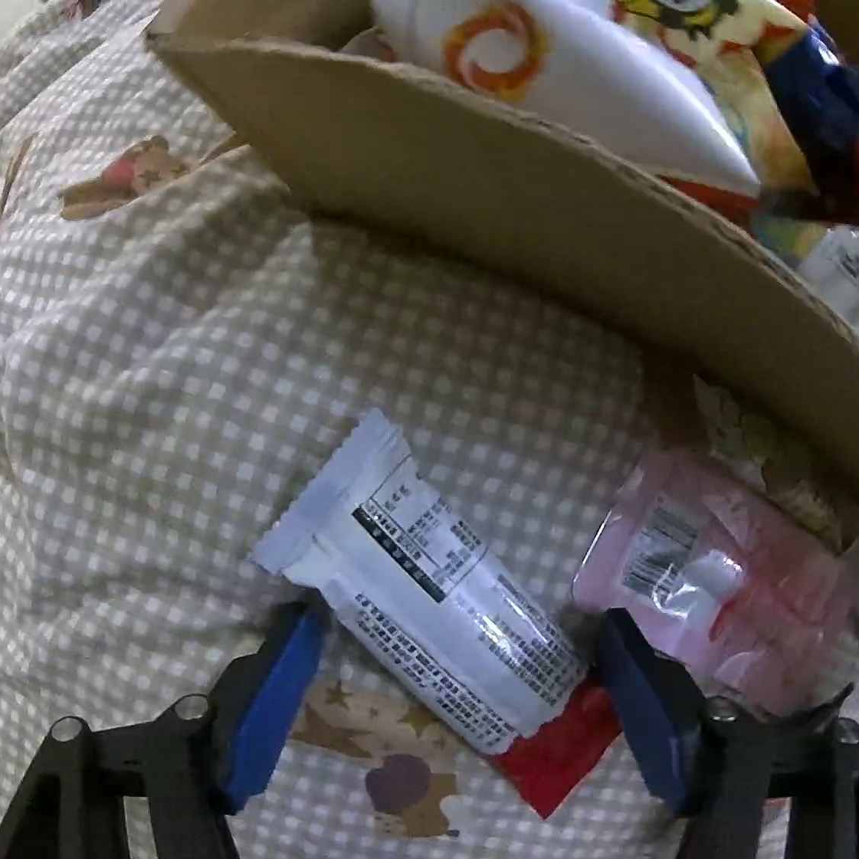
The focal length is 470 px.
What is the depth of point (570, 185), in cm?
5.0
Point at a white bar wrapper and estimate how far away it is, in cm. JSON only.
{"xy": [368, 534], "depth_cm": 9.7}
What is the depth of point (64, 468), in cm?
9.3
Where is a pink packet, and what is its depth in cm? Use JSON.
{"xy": [726, 586], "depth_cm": 11.9}
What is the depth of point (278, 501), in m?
0.102
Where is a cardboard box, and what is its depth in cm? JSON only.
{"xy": [390, 146], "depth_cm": 5.7}
